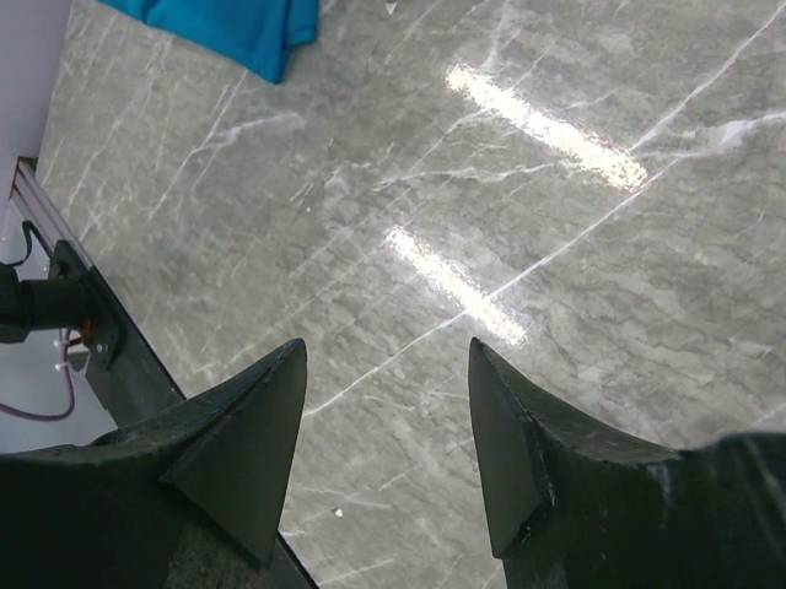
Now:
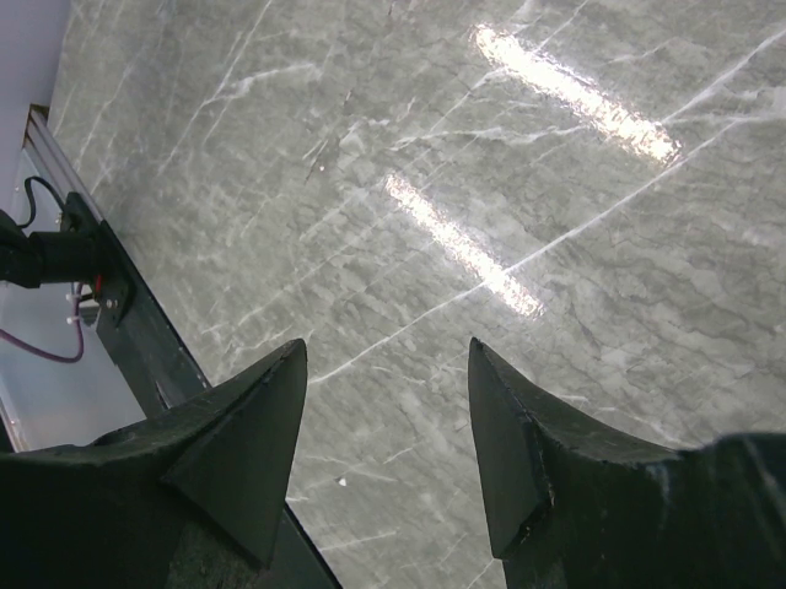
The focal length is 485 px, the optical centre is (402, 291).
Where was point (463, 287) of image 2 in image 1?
[447, 316]
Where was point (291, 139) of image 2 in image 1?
[278, 183]
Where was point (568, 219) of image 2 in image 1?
[539, 248]
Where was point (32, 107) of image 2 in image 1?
[20, 159]
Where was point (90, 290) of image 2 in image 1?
[78, 335]
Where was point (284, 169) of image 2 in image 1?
[272, 212]
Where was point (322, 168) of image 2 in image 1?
[308, 209]
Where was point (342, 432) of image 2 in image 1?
[336, 462]
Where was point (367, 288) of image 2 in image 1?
[356, 321]
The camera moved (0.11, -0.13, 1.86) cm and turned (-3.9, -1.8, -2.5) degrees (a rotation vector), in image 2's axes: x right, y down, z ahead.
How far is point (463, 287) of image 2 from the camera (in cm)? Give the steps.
In image 1: (447, 316)
Lens distortion: small
Without the rotation = (447, 316) rotated by (3.9, 1.8, 2.5) degrees = (462, 285)
Disparity in y = 285 − 287 = -2 px, too small to triangulate
Estimated depth ≈ 30.4 cm
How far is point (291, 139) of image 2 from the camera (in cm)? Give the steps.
In image 1: (278, 183)
Lens distortion: small
Without the rotation = (278, 183) rotated by (3.9, 1.8, 2.5) degrees = (298, 144)
Disparity in x = 298 − 291 = 7 px, too small to triangulate
Estimated depth ≈ 38.6 cm
